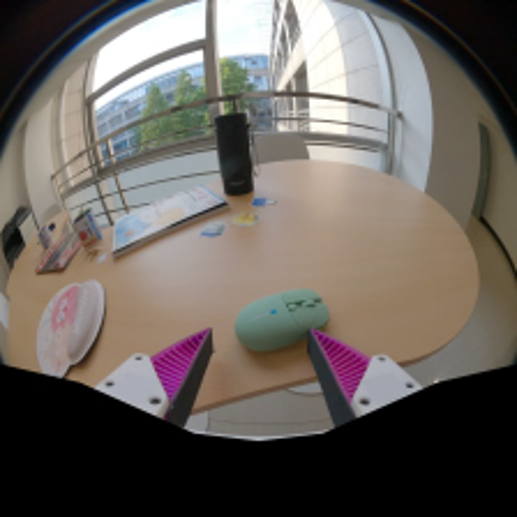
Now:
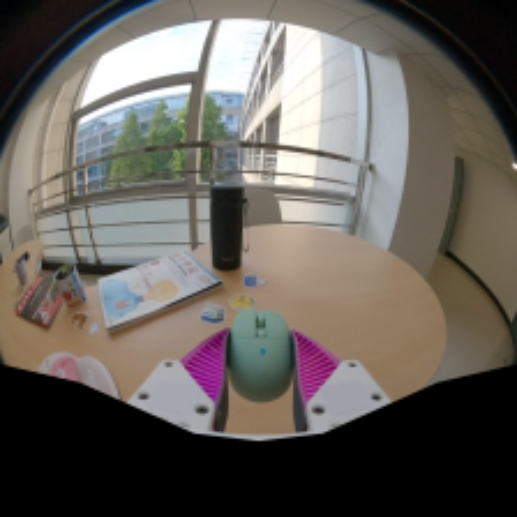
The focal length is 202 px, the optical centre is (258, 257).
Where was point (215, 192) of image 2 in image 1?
[219, 120]
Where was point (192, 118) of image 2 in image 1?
[210, 79]
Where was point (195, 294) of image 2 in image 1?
[199, 213]
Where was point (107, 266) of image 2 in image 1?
hidden
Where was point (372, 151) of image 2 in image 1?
[399, 99]
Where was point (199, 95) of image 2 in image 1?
[213, 58]
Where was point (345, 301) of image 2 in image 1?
[361, 221]
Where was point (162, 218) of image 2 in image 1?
[193, 172]
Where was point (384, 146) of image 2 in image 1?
[409, 95]
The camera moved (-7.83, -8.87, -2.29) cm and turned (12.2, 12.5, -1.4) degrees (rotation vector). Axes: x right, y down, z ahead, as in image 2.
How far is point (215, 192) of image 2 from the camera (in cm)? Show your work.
Same point in image 1: (219, 120)
Lens distortion: too large to triangulate
Depth by eye ≈ 44.7 cm
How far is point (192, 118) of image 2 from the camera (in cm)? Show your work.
Same point in image 1: (210, 79)
Lens distortion: too large to triangulate
Depth by eye ≈ 126.3 cm
